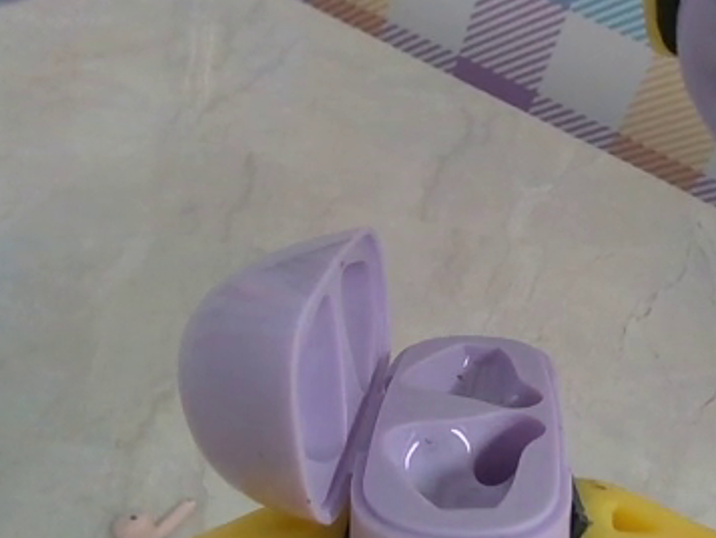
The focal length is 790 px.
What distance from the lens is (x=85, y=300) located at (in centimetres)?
42.8

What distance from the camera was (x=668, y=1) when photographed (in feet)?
0.275

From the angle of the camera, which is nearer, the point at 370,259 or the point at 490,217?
the point at 370,259

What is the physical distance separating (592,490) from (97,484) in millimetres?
310

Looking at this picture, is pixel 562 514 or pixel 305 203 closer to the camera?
pixel 562 514

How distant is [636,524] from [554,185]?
55.3 centimetres

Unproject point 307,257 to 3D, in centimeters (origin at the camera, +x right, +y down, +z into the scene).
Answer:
(-0.5, -0.1, 8.2)

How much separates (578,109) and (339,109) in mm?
256

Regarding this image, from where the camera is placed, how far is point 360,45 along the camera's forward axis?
71.4 centimetres

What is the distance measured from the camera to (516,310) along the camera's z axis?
0.490m

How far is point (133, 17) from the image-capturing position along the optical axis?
0.662m

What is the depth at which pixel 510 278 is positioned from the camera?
0.511 meters

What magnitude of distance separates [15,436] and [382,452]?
33.1 centimetres

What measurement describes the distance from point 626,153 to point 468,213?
0.264 meters

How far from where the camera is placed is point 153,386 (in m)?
0.396

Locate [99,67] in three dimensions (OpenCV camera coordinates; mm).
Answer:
(-187, -148, 594)

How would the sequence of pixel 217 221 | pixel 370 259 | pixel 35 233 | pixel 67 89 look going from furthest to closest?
pixel 67 89 → pixel 217 221 → pixel 35 233 → pixel 370 259

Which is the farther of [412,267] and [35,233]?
[412,267]

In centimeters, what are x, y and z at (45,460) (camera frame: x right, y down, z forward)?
(-13.2, 8.2, 35.7)

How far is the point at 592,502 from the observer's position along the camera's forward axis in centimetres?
7.9

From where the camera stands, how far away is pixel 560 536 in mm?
65

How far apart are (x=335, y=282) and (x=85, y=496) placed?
0.304 m

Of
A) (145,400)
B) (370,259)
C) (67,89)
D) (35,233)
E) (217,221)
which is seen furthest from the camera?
(67,89)
